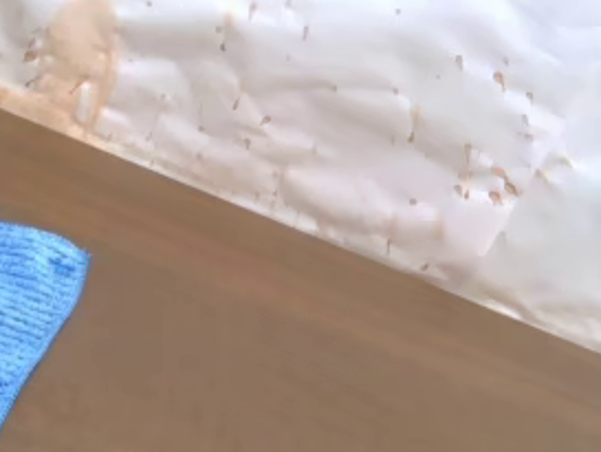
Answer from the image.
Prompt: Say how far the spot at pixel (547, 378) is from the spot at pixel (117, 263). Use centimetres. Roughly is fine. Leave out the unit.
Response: 36

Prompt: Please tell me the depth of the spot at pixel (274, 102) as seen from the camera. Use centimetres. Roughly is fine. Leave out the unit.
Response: 59

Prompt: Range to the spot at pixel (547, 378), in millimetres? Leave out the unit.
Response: 594

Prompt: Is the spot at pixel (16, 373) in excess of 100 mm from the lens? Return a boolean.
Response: true

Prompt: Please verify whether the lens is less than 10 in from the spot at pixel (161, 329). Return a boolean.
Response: false

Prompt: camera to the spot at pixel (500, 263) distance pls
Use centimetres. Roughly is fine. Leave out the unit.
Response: 66

